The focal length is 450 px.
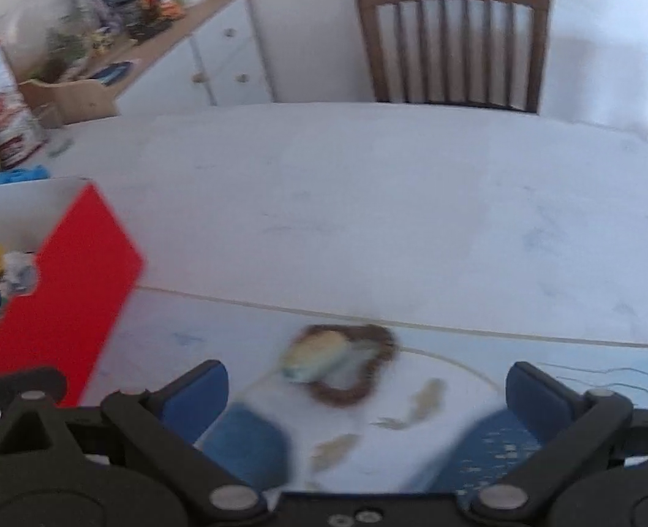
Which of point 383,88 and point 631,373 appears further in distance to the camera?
point 383,88

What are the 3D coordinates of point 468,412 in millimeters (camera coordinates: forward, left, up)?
(273, -92, -96)

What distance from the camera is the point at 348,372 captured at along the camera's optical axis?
306 millimetres

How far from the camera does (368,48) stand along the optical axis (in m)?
1.012

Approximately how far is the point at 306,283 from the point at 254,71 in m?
0.983

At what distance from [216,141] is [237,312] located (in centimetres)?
27.4

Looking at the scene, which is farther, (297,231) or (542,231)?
(297,231)

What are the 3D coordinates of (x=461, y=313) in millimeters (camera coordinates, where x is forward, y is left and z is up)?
(323, -100, -37)

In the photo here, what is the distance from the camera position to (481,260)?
35.0 centimetres

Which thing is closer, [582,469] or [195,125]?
[582,469]

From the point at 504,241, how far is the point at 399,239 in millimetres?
89

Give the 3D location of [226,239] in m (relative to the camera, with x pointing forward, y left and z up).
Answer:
(0.427, 0.093, 0.023)

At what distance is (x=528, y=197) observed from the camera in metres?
0.383

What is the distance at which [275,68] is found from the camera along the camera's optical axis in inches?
49.01

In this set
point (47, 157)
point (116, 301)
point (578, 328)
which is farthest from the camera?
point (47, 157)

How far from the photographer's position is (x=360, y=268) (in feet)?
1.213

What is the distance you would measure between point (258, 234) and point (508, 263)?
0.729 feet

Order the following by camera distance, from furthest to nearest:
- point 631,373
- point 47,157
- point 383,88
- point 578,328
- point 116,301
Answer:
point 383,88
point 47,157
point 116,301
point 578,328
point 631,373

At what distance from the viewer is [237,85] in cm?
110.5

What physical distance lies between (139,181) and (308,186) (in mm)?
228

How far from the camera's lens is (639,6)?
787 millimetres

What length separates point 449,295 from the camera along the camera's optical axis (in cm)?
33.5

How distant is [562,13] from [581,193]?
2.703ft
